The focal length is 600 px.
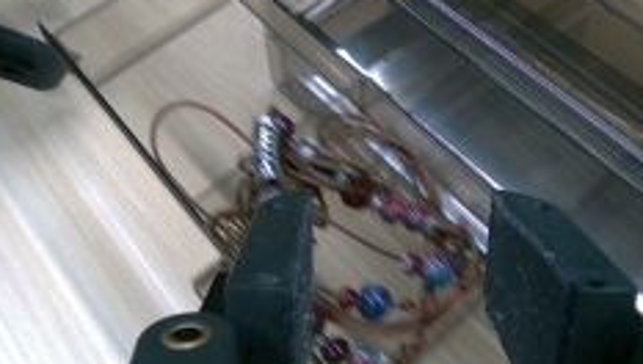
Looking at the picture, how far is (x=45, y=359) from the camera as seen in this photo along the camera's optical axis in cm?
23.3

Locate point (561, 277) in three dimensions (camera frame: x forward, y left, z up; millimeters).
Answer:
(74, -30, -12)

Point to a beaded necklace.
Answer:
(362, 235)

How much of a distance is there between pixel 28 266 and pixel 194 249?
0.069 metres

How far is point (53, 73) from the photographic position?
0.912 feet

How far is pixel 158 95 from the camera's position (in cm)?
30.0

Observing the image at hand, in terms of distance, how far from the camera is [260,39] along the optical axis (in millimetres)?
315

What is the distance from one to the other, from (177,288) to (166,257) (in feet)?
0.049

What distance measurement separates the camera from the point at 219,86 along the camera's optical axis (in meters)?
0.301

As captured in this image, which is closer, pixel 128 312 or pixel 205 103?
pixel 128 312

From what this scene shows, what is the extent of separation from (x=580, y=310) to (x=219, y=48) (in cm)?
27.0

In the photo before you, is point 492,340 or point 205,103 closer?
point 492,340

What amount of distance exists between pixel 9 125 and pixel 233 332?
0.268 metres

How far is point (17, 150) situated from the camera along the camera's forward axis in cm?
28.6

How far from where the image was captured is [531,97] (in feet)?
0.515

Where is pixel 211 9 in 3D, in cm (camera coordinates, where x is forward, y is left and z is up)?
(22.7, 4.1, 6.4)

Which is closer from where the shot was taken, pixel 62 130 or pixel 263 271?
pixel 263 271

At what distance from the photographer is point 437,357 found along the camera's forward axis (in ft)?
0.738
